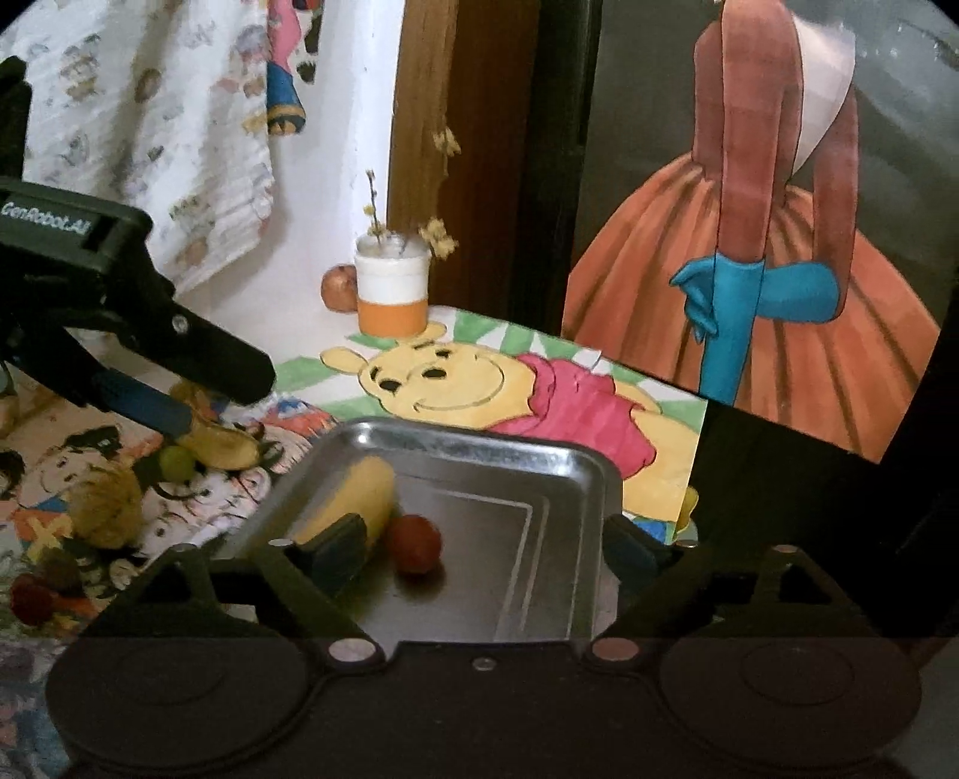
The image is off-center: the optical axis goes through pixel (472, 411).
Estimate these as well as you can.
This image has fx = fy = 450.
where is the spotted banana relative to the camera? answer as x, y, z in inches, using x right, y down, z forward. -6.7, 0.9, 10.1
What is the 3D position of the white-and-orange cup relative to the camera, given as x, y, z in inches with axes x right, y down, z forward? -3.6, -4.9, 17.1
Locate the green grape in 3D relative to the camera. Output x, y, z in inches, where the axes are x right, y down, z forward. -8.0, 1.3, 9.8
